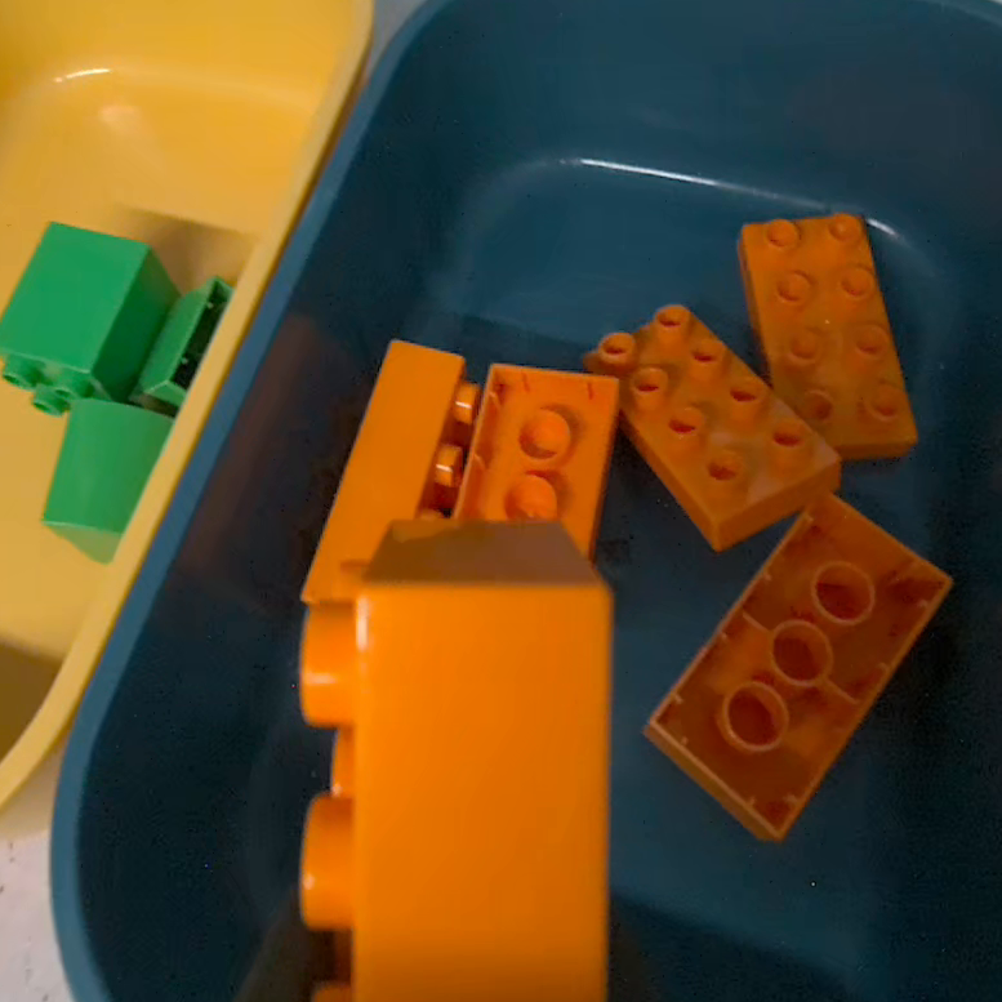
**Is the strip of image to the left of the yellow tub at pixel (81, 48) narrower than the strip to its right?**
yes

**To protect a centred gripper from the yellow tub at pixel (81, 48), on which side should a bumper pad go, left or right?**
left

